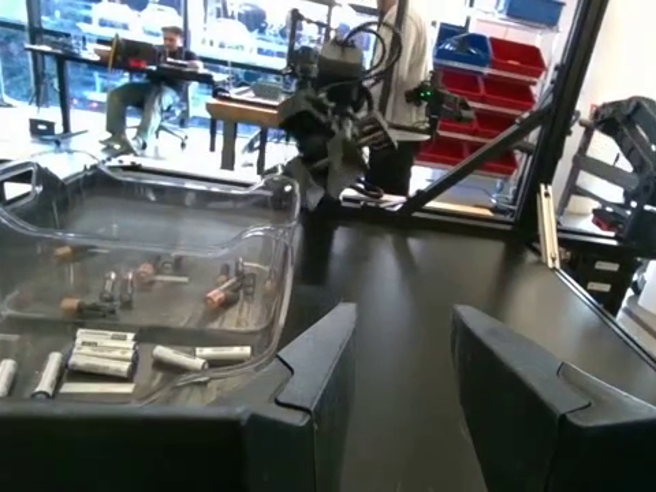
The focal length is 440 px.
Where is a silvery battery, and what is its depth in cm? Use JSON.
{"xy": [89, 364], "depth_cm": 27.9}
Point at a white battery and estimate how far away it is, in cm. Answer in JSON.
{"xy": [231, 354], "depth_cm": 31.1}
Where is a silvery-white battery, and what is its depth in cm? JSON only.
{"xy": [174, 357], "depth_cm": 29.6}
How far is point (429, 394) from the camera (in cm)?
31.1
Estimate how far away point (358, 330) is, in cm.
36.5
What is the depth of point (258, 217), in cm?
56.1
